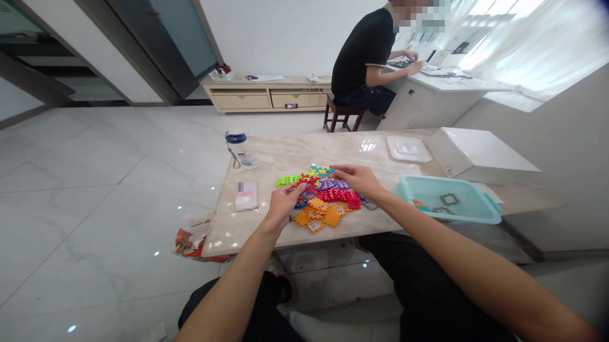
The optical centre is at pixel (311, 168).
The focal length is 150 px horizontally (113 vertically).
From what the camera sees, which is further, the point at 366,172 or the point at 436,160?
the point at 436,160

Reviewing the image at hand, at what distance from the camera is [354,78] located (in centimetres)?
100.7

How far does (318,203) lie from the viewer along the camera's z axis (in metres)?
0.517

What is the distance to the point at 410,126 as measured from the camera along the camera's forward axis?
1080 mm

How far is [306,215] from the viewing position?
1.620 ft

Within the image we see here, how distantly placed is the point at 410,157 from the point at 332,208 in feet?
1.810

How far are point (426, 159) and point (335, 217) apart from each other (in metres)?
0.629

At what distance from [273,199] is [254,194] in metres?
0.232

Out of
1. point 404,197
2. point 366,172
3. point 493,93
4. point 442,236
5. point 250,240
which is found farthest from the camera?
point 493,93

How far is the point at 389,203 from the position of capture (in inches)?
11.80

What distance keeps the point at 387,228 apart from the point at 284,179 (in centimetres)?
42.2

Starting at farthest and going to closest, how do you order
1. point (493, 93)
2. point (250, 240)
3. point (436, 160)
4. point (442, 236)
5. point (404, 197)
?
point (493, 93)
point (436, 160)
point (404, 197)
point (250, 240)
point (442, 236)

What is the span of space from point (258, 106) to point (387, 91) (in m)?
1.363

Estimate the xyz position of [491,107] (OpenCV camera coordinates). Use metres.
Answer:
(1.205, -0.541, 1.011)

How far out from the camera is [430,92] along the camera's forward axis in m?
0.846

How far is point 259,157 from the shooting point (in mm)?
698

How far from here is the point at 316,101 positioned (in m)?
1.767

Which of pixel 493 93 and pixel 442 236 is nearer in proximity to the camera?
pixel 442 236

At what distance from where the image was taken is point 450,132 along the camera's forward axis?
705 millimetres

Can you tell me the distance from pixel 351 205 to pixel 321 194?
0.115m

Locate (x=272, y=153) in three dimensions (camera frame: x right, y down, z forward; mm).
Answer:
(-191, -93, 725)

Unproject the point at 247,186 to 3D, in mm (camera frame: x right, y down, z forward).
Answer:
(-245, 93, 576)

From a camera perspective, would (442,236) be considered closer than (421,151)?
Yes
